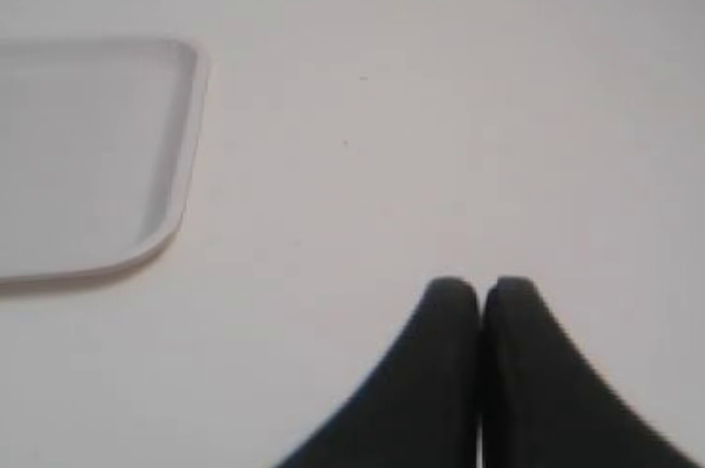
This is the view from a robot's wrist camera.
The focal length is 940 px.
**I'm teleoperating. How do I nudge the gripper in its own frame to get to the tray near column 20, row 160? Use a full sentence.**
The gripper should go 211 millimetres to the left, 97 millimetres down and 322 millimetres forward.

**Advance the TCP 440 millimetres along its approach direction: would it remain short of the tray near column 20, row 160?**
no

